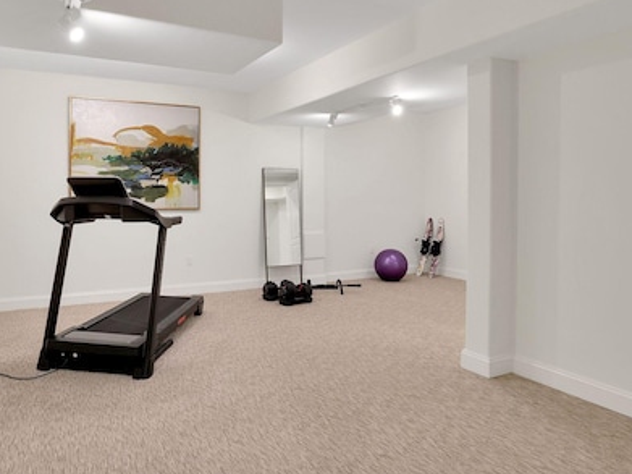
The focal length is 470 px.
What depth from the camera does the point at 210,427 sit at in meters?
2.41

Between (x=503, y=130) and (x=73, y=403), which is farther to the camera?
(x=503, y=130)

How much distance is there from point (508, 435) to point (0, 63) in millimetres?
4953

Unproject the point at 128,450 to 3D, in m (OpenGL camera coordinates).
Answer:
(-0.87, -0.97, -2.16)

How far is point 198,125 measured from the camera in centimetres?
524

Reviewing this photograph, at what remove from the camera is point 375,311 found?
4.89 metres

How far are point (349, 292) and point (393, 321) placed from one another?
1271 millimetres

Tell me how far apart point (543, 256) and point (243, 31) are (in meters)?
2.35

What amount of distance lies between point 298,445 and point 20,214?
3.74m

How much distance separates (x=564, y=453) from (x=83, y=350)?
2.76m

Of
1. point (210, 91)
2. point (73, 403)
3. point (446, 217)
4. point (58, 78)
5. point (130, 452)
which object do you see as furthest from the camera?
point (446, 217)

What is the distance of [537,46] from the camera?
295cm

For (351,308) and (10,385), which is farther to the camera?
(351,308)

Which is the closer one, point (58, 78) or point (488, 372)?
point (488, 372)

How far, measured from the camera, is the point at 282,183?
5.92 metres

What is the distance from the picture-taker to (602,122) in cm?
286

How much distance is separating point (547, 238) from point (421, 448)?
162cm

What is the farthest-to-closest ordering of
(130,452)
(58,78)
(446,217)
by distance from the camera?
(446,217), (58,78), (130,452)

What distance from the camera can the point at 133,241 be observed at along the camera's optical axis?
498cm

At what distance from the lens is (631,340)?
2839 mm

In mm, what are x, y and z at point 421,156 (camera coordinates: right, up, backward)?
(1514, 1217, -7152)

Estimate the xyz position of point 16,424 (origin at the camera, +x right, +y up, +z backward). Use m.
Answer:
(-1.53, -0.95, -2.32)

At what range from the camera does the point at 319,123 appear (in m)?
5.89
